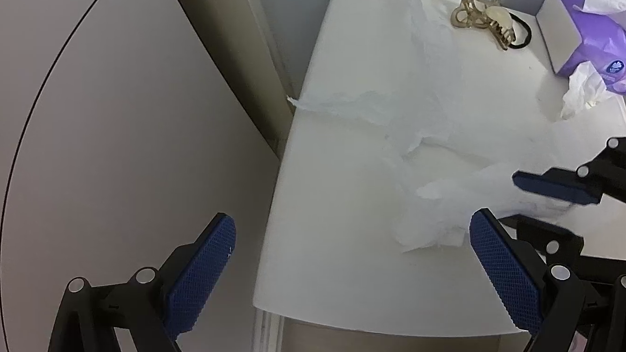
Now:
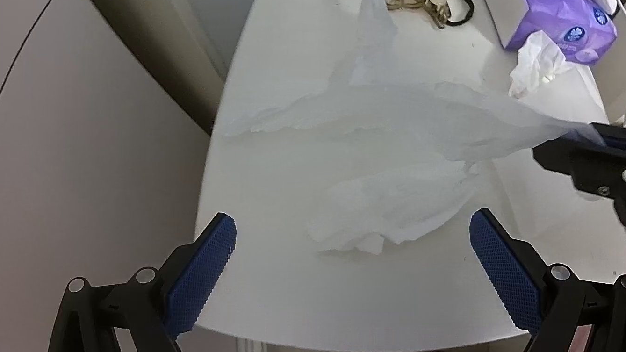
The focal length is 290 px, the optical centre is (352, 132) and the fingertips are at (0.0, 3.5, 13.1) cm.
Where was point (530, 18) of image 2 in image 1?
[581, 50]
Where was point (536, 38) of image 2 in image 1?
[584, 67]
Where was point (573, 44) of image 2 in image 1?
[612, 75]
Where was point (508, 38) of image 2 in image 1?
[560, 64]
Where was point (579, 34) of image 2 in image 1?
[619, 67]
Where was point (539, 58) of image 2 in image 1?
[584, 85]
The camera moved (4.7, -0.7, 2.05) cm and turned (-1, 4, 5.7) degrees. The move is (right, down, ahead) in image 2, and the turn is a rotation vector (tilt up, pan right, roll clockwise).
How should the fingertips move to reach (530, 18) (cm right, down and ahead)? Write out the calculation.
Match in image 1: (581, 50)
Lens distortion: too large to triangulate
Depth by eye: about 20.0 cm
Right of the camera: about 15.3 cm
Down from the camera: about -9.7 cm
Offset = (right, down, depth) - fingertips = (15.3, -9.7, 20.0) - (0.0, 3.5, 13.1) = (15.3, -13.2, 6.9) cm
Would closing now pinch that exact spot? no
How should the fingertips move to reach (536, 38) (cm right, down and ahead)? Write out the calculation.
Match in image 1: (584, 67)
Lens distortion: too large to triangulate
Depth by eye: about 21.4 cm
Right of the camera: about 16.7 cm
Down from the camera: about -8.5 cm
Offset = (right, down, depth) - fingertips = (16.7, -8.5, 21.4) - (0.0, 3.5, 13.1) = (16.7, -12.0, 8.3) cm
Would closing now pinch that exact spot? no
